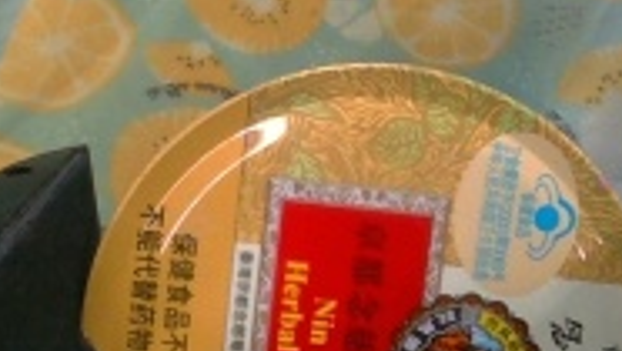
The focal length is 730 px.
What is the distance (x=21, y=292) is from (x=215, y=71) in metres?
0.173

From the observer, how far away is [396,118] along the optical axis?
80 mm

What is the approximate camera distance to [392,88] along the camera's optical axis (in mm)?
81

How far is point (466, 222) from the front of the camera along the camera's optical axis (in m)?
0.079

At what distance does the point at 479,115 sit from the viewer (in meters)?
0.080

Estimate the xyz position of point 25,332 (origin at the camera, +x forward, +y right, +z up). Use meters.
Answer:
(0.073, -0.029, -0.016)

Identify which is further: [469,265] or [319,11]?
[319,11]

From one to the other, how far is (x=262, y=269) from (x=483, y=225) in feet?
0.080

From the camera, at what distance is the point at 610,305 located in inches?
3.07

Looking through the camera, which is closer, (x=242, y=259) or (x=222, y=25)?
(x=242, y=259)

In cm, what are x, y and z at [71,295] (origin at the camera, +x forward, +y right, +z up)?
(8.3, -2.8, -1.4)

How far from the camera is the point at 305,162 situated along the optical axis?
3.17 inches

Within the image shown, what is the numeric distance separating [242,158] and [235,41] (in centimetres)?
17.2

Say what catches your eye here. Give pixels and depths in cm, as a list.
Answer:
- candy tin (372, 349): 7.8 cm

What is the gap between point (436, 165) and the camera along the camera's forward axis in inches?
3.13

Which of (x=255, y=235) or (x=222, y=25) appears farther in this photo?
(x=222, y=25)

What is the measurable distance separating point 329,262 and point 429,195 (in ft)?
0.043

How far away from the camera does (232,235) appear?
0.080 metres
